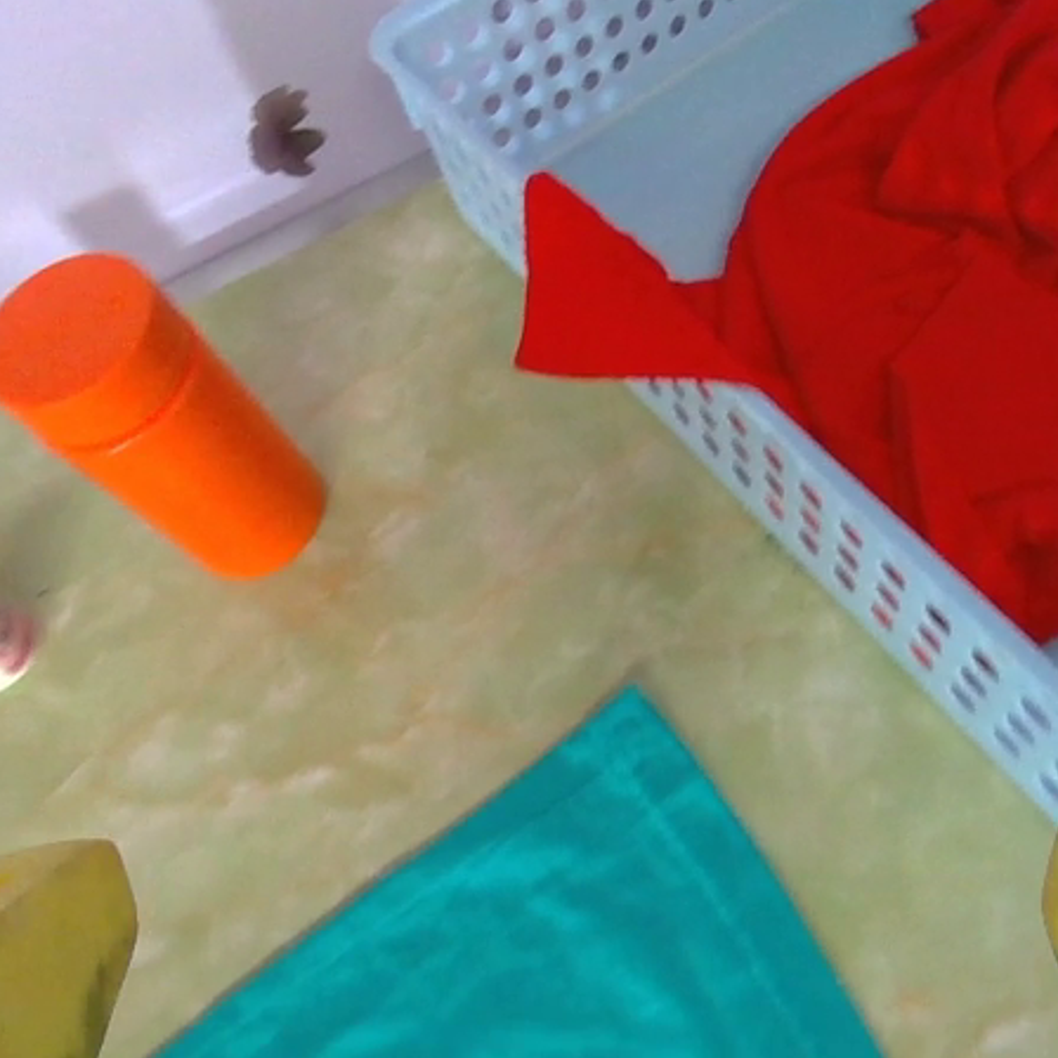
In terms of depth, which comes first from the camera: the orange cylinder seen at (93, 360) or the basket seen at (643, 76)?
The orange cylinder
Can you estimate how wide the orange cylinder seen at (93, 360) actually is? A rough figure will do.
Roughly 0.05m
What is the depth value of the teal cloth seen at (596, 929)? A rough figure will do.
Roughly 0.25m
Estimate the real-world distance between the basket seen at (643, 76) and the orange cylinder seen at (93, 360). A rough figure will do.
Roughly 0.25m
